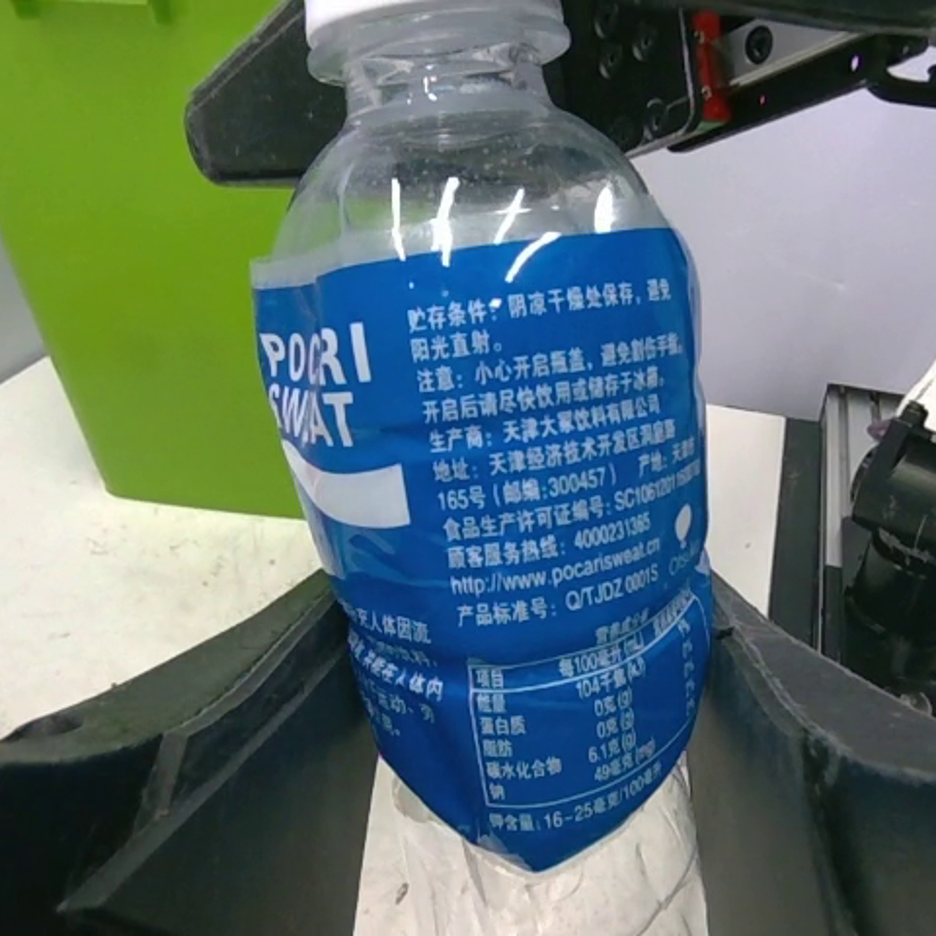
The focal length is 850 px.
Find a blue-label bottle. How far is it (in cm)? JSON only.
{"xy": [498, 507], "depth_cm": 8.8}
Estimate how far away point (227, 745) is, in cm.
7.5
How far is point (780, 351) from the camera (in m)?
0.804
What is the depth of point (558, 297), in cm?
8.4
